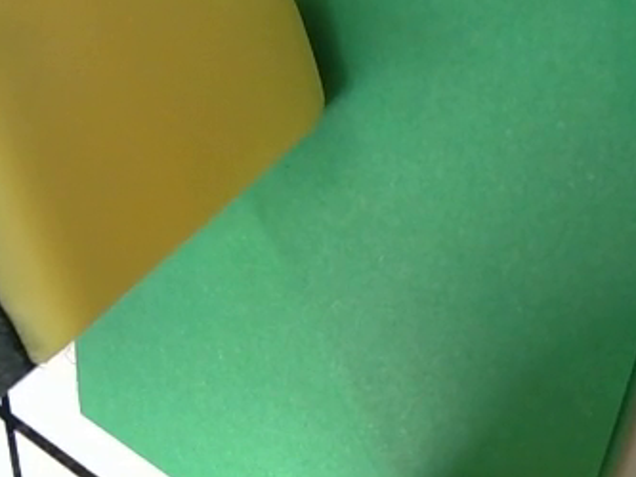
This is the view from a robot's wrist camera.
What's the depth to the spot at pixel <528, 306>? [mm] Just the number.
73
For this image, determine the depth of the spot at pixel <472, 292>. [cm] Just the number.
7.7
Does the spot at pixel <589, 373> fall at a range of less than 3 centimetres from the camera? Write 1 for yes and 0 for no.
0
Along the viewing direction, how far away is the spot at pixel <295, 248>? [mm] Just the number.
93
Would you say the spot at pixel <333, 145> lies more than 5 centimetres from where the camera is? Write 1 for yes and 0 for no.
1
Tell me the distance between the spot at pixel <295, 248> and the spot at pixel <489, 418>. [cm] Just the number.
3.1
